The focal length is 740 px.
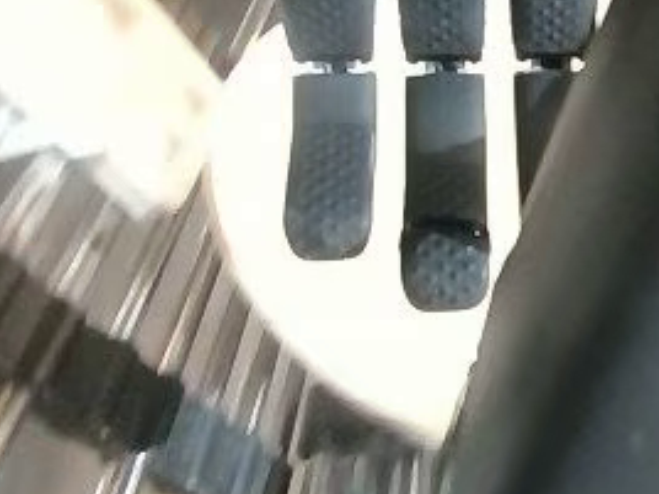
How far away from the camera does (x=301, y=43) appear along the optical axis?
0.134m

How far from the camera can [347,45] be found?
5.23 inches

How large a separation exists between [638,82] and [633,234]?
1.1 centimetres

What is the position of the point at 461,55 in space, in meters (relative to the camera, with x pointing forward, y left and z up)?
(0.138, -0.024, 0.036)

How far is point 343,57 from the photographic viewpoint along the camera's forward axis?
13.5 cm

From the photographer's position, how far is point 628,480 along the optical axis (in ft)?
0.203

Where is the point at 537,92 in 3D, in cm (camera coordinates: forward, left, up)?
(13.3, -3.8, 2.8)

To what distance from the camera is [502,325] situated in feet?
0.228

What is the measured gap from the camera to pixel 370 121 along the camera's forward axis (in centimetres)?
13.9

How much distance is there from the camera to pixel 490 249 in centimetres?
13.9

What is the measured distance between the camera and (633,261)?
53mm

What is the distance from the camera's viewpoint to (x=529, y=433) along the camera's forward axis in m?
0.066

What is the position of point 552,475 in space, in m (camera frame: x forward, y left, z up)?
(0.066, -0.019, -0.020)
